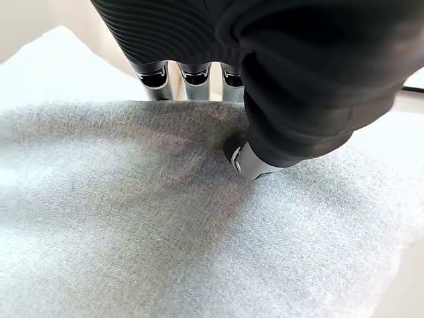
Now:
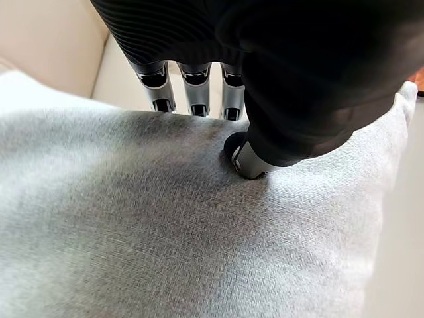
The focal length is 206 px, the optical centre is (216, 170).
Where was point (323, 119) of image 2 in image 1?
on the gripper
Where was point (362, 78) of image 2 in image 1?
on the gripper
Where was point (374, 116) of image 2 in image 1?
on the gripper
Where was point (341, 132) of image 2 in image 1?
on the gripper
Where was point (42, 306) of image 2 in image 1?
out of view
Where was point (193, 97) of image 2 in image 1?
on the gripper
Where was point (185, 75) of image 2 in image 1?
on the gripper
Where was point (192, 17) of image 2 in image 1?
on the gripper
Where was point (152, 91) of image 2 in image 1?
on the gripper
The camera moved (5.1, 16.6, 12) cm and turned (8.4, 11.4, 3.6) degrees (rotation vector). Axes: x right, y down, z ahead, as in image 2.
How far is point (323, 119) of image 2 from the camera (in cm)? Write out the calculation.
In image 1: it moves with the camera, so can't triangulate
Depth by eye ≈ 5.5 cm
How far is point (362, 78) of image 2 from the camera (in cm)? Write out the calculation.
In image 1: it moves with the camera, so can't triangulate
Depth by eye ≈ 4.4 cm
